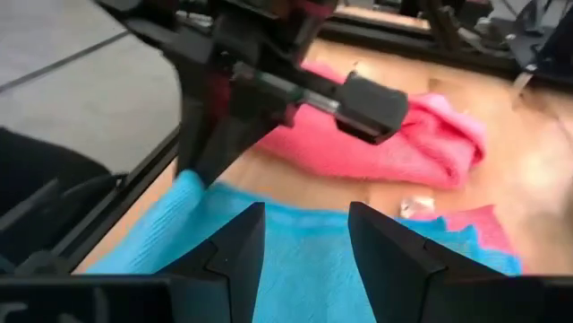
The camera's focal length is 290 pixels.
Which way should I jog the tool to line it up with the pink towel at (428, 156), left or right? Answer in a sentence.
Compared with the jaws, the pink towel at (428, 156) is off to the right.
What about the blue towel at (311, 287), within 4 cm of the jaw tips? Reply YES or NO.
NO
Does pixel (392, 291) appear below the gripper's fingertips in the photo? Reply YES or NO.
YES.
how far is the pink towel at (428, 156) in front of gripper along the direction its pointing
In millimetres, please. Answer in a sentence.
The fingertips would draw even with the pink towel at (428, 156) after a forward move of 118 mm.
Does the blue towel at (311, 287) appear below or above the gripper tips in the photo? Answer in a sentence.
In the photo, the blue towel at (311, 287) is below the gripper tips.
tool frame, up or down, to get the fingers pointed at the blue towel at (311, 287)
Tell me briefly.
It's down.
